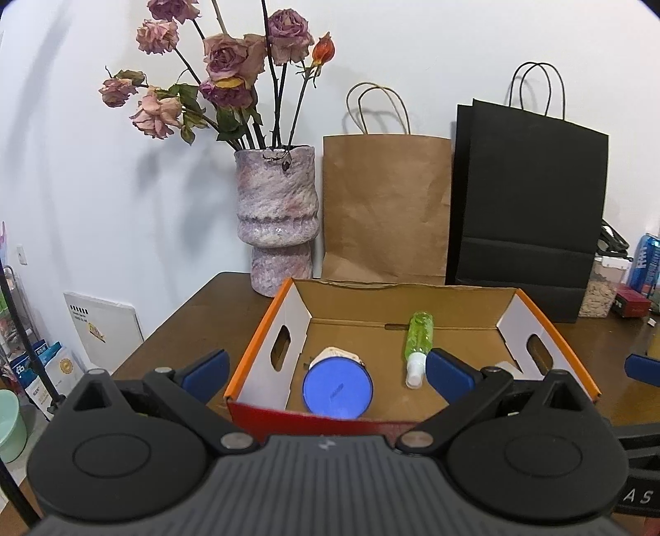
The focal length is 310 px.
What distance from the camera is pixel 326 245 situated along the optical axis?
0.521 meters

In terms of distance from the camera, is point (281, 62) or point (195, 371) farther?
point (281, 62)

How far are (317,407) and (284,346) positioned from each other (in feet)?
0.312

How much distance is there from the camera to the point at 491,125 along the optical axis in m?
0.343

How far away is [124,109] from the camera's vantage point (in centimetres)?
52.3

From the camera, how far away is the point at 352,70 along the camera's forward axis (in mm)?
434

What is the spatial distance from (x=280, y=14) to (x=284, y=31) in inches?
1.31

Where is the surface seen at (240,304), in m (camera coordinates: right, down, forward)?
(-0.142, 0.048, 0.482)

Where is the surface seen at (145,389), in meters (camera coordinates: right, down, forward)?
(-0.058, 0.036, 0.080)

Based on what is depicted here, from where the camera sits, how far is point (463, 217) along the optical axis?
43.1 centimetres

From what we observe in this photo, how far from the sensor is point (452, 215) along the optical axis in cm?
46.1

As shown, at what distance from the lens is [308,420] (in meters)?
0.202

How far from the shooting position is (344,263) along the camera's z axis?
0.510 meters

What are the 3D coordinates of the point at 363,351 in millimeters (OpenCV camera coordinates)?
(43, 96, 376)

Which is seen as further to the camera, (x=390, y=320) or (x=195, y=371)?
(x=390, y=320)

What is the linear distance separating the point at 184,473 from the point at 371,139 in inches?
18.48

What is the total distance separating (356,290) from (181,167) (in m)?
0.447

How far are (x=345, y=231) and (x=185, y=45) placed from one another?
1.664 ft

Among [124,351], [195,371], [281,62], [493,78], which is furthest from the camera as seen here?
[124,351]

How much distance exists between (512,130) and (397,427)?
1.305ft

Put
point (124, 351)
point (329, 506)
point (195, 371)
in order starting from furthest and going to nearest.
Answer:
point (124, 351), point (195, 371), point (329, 506)

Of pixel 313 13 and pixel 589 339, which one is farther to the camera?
pixel 313 13

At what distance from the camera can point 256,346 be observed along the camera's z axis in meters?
0.272
